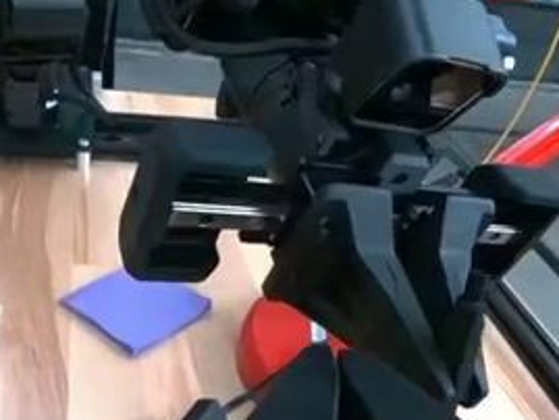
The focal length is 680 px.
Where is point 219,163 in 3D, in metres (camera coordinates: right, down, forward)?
(-0.020, -0.015, 0.228)

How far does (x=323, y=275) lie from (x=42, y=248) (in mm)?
340

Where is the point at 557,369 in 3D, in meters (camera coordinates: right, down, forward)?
(0.197, 0.113, 0.470)

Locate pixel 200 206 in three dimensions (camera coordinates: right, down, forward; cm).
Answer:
(-2.7, -0.1, 23.5)

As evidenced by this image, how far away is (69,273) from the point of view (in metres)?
0.49

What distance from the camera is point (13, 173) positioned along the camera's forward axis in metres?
0.60

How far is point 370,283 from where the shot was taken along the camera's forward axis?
213 mm

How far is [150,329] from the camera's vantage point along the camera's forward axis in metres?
0.45

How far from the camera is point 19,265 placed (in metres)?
0.49

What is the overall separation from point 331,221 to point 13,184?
17.06 inches

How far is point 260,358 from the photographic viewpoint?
41.1 cm

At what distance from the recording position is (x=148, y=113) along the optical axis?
0.76 meters

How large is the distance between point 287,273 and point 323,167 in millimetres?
41

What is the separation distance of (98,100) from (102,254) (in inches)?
11.20

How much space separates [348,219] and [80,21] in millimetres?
447

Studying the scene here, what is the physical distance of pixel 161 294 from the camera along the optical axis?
0.48 meters

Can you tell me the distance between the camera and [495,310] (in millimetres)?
532
